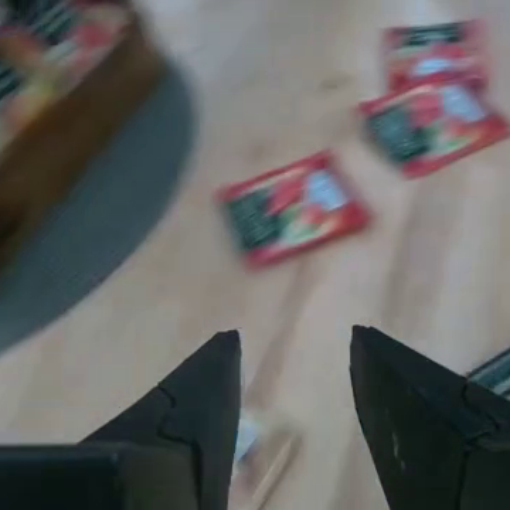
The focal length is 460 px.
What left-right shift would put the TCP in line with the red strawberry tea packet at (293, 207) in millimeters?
15 right
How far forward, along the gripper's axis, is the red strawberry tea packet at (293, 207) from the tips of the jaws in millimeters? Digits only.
166
